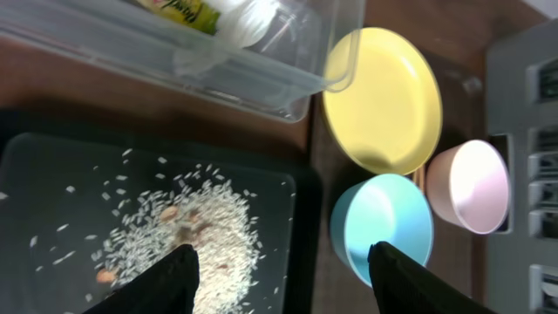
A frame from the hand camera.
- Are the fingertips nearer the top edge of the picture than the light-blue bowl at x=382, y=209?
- No.
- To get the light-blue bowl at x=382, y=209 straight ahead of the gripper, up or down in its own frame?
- The gripper should go down.
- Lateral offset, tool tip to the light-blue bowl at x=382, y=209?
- For the light-blue bowl: 11.9 centimeters to the right.
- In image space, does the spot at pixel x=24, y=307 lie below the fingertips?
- Yes.
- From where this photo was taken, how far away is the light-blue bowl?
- That's 33.3 centimeters.
